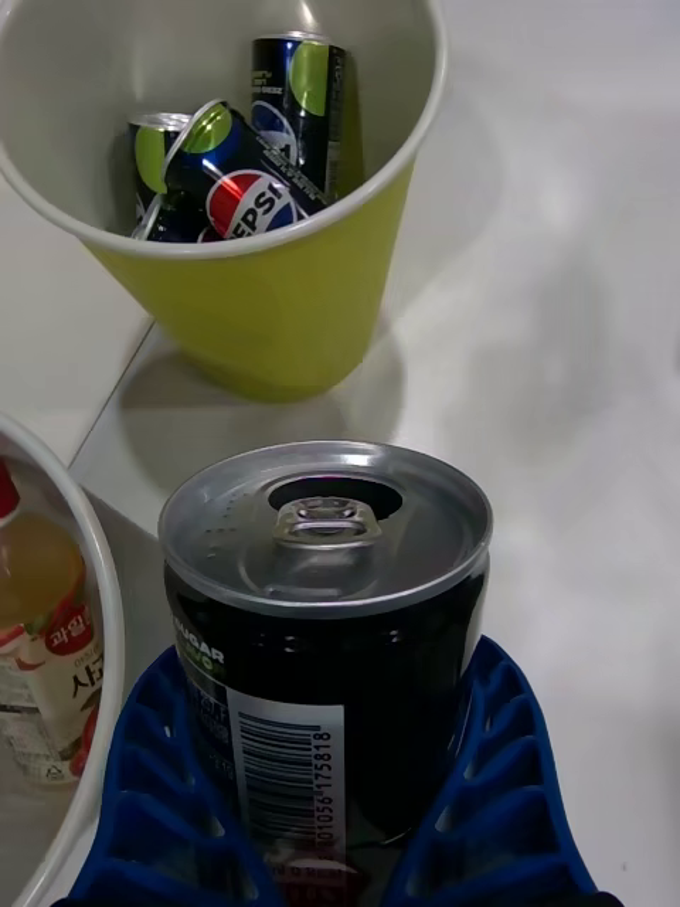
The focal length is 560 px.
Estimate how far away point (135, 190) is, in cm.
35.7
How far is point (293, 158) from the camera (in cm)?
30.9
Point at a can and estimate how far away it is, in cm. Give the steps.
Pixel: (298, 92)
Edges: (253, 111), (342, 116)
Size in pixels = √((342 − 253)² + (116 − 111)²) = 89 px
Actual size ≈ 5.0 cm
Distance from the camera = focal length × actual size ÷ size in pixels = 560 × 5.0 ÷ 89 = 31.5 cm
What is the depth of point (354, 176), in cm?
35.3
